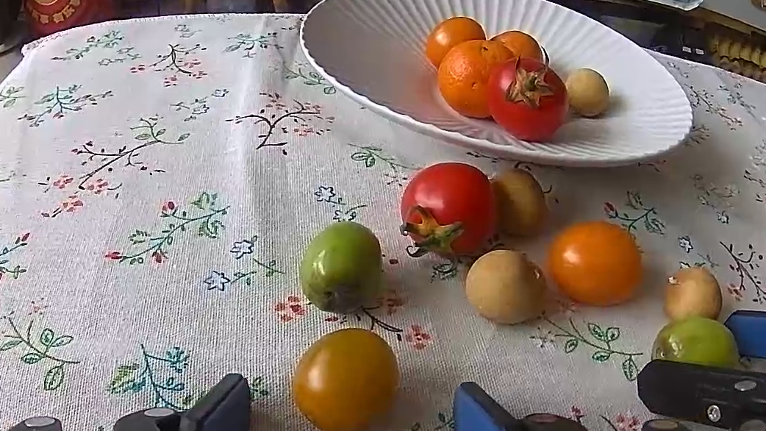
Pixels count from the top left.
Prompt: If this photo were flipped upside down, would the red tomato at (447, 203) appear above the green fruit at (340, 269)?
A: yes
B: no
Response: B

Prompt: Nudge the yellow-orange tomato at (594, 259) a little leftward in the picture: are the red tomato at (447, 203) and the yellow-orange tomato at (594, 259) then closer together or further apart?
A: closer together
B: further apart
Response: A

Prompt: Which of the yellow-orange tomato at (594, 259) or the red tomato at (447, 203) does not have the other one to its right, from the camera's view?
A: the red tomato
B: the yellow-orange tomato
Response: B

